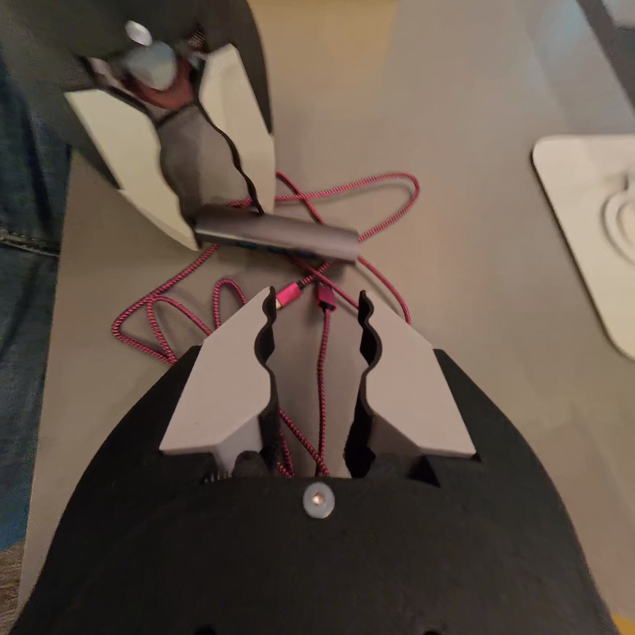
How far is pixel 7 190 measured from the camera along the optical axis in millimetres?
202

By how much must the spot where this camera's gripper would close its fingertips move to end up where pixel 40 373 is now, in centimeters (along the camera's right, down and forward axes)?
(-21.4, 5.8, 5.3)

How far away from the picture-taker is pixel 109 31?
4.10 inches

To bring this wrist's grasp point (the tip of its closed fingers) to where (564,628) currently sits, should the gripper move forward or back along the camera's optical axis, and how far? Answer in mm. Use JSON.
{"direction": "back", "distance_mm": 116}

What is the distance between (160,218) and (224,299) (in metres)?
0.062

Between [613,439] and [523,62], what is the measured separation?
0.402 meters

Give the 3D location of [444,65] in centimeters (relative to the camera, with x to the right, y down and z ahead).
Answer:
(13.7, -27.1, 28.7)

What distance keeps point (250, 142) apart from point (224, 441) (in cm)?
16.1

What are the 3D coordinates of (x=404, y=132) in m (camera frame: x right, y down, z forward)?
(0.083, -0.176, 0.255)

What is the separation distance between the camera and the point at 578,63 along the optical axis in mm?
322

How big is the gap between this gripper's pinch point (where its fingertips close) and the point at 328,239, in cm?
5.4

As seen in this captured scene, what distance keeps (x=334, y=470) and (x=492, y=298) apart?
0.183 metres

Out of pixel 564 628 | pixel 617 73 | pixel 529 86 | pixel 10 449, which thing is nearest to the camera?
pixel 564 628

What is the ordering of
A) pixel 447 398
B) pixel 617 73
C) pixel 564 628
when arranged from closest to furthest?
pixel 564 628 < pixel 447 398 < pixel 617 73

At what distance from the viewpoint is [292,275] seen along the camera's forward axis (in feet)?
0.661

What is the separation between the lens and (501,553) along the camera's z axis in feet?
0.142

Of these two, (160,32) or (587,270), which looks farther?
(587,270)

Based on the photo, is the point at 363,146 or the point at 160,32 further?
the point at 363,146

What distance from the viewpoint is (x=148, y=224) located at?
0.641 feet

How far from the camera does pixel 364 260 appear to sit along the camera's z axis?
0.679ft

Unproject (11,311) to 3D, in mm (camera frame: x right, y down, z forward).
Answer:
(-230, -5, 200)

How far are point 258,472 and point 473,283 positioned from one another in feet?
0.745

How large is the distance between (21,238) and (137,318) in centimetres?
12.6

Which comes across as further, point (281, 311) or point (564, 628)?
point (281, 311)

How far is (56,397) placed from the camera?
0.159 meters

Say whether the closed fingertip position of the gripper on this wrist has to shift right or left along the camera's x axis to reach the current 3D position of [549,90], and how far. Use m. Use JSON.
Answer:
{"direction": "right", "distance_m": 0.262}

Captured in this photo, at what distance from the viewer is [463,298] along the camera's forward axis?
218mm
